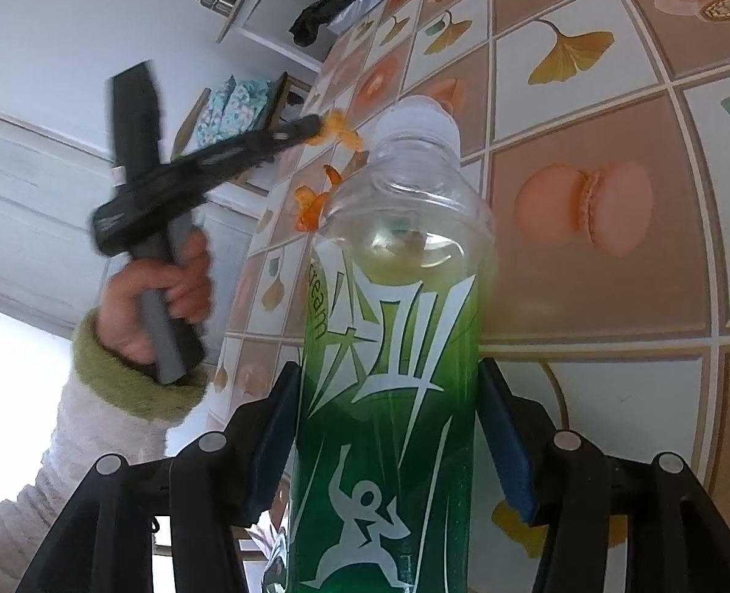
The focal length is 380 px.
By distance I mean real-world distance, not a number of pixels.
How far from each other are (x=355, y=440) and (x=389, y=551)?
0.107 feet

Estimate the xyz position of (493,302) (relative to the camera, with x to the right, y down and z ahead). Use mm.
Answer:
(51, 3, 144)

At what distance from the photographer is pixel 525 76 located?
0.16 m

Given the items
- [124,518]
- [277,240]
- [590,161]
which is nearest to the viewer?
[124,518]

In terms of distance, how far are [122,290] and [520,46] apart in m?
0.30

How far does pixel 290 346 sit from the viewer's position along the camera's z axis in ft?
0.95

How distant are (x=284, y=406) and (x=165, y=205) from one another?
0.544 feet

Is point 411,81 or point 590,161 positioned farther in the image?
point 411,81

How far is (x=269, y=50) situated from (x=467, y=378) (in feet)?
6.44

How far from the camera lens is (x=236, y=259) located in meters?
1.82

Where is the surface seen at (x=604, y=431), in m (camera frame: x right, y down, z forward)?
(0.071, 0.042, 0.091)

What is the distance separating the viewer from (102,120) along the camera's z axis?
131.6 centimetres

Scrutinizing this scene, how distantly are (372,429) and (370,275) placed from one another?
1.73 inches

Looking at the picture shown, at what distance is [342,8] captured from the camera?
38.89 inches

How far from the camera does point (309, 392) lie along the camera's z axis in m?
0.11

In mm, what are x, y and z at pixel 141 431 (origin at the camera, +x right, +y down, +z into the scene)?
(-189, 114, 260)

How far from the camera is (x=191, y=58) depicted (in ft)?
4.64

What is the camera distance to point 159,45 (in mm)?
1332

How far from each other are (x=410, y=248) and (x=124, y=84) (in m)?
0.22

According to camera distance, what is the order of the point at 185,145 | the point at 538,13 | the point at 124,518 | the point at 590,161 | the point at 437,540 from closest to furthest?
the point at 124,518 → the point at 437,540 → the point at 590,161 → the point at 538,13 → the point at 185,145

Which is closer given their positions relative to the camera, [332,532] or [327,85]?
[332,532]

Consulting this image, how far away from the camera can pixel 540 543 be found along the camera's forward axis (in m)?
0.09

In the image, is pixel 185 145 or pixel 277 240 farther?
pixel 185 145
